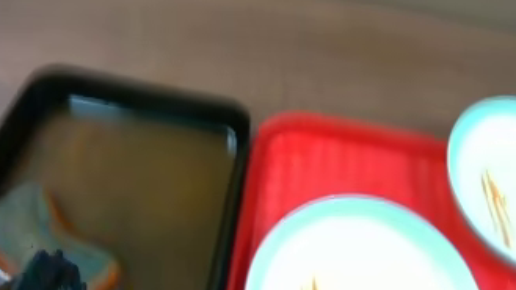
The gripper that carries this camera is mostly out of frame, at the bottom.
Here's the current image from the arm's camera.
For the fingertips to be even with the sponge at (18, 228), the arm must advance 19 centimeters.
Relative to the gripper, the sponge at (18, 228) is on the left.
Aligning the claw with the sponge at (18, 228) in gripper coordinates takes 21 centimeters left and 15 centimeters down.
